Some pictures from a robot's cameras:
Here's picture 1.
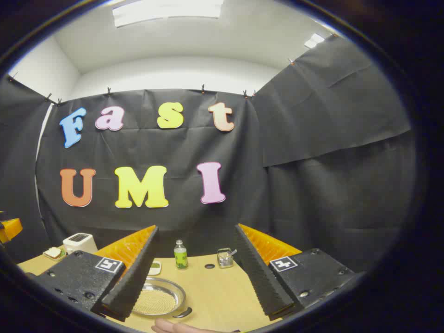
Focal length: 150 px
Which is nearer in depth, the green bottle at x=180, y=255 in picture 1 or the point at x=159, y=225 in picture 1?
The green bottle at x=180, y=255 in picture 1
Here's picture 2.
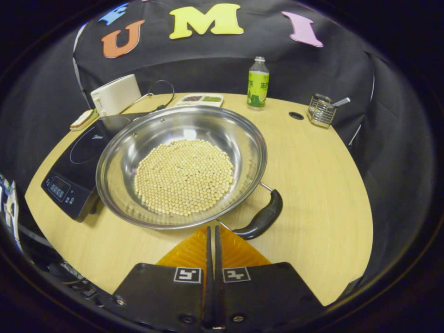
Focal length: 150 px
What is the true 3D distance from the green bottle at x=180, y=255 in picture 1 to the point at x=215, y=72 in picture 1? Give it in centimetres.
198 cm
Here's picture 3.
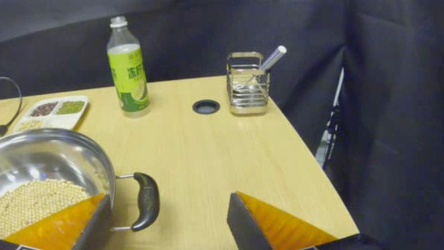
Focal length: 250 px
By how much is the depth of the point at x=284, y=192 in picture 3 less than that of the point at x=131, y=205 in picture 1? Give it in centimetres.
51 cm
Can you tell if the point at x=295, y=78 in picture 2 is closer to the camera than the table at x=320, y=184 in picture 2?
No
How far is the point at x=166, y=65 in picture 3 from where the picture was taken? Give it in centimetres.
70 cm
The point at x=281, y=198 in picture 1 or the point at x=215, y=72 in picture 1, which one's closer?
The point at x=281, y=198 in picture 1
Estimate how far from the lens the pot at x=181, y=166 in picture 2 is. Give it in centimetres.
26 cm
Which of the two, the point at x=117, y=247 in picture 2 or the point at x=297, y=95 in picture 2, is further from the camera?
The point at x=297, y=95 in picture 2
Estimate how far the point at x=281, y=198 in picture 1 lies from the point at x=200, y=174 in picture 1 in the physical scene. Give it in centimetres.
58 cm
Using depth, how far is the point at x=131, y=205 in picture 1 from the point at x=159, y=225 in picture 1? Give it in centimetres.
24 cm
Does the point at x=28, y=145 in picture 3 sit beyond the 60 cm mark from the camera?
No
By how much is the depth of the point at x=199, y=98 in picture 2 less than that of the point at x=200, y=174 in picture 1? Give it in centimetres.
49 cm
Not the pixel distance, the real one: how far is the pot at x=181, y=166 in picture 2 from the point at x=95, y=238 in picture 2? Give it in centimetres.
23 cm
